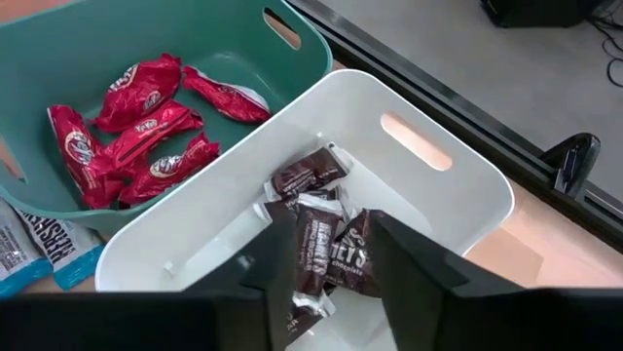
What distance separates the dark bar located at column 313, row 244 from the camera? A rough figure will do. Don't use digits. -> two hundred three millimetres
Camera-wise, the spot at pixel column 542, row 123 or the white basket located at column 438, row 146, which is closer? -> the white basket located at column 438, row 146
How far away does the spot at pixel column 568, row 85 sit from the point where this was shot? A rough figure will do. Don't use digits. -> one thousand seven hundred seventeen millimetres
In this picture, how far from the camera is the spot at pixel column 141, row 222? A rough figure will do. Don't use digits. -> one hundred forty-nine millimetres
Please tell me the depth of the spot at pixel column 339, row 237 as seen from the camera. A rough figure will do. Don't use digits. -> two hundred twenty-four millimetres
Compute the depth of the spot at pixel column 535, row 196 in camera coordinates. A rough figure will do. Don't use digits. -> two hundred eighty-six millimetres
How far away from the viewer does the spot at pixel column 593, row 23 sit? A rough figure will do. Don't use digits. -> two thousand twenty-four millimetres
